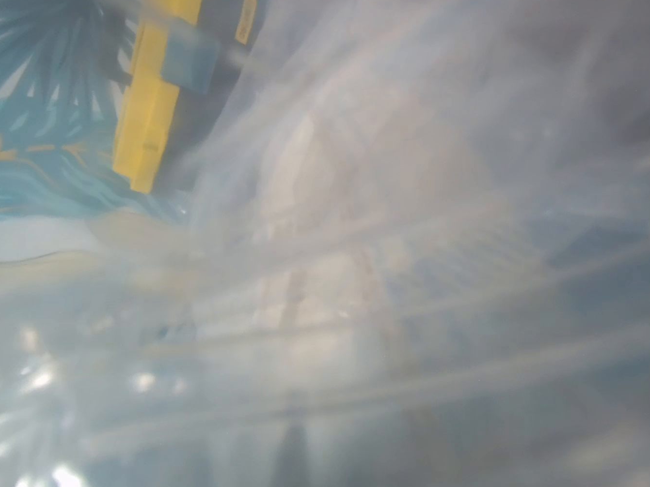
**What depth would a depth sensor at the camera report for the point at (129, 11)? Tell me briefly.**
Looks like 38.3 centimetres.

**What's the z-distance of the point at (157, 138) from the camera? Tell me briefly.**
40.6 centimetres, roughly.

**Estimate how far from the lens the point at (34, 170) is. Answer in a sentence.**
It's about 50.4 centimetres away.

